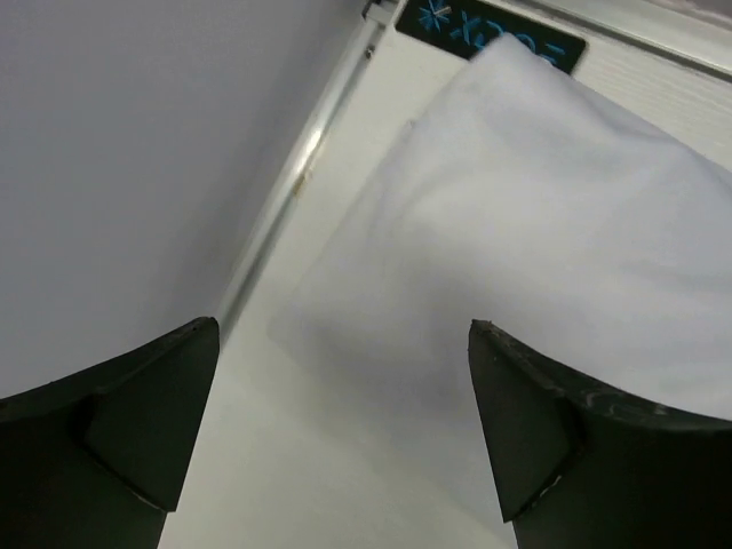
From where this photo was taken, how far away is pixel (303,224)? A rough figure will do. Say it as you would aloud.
thirty centimetres

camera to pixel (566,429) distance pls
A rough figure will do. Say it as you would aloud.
eight centimetres

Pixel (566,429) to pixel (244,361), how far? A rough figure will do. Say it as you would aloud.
twenty-seven centimetres

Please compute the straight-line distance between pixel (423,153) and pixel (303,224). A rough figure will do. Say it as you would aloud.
nine centimetres

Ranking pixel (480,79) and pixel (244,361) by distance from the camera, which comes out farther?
pixel (244,361)

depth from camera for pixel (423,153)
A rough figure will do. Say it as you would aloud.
twenty-eight centimetres

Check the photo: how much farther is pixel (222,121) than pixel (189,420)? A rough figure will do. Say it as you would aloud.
thirteen centimetres

